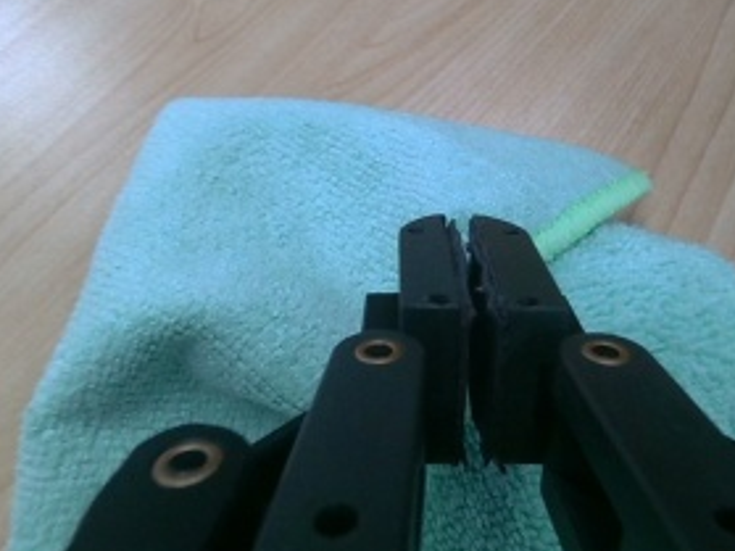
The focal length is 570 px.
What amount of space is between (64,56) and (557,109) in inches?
6.43

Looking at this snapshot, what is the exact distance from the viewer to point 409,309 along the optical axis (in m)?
0.082

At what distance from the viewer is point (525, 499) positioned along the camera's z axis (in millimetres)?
106

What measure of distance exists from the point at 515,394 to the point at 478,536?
3.9cm

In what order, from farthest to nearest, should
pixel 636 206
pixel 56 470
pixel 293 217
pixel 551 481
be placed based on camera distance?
pixel 636 206, pixel 293 217, pixel 56 470, pixel 551 481

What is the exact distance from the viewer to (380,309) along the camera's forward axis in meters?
0.092

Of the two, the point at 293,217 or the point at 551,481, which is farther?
the point at 293,217

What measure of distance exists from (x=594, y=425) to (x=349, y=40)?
0.167m

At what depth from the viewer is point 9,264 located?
16.5cm

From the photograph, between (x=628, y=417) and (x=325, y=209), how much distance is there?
9.2 centimetres

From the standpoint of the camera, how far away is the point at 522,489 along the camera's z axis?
0.350 ft

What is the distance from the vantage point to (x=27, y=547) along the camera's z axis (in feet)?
0.352

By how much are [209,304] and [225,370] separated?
0.044ft

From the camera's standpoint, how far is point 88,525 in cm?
5.5

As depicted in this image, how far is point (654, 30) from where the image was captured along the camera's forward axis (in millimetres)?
190

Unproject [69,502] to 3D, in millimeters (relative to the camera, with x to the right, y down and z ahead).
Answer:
(-53, 41, 108)

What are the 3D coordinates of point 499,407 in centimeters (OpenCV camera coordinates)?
(1.9, 1.9, 8.1)

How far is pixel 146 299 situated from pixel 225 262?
0.019 meters

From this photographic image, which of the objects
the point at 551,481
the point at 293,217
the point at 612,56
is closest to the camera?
the point at 551,481

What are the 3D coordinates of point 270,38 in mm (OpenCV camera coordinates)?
(-33, -81, 198)

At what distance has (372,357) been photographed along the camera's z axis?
0.078 meters

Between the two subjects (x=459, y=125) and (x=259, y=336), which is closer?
(x=259, y=336)

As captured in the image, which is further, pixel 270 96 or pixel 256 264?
pixel 270 96
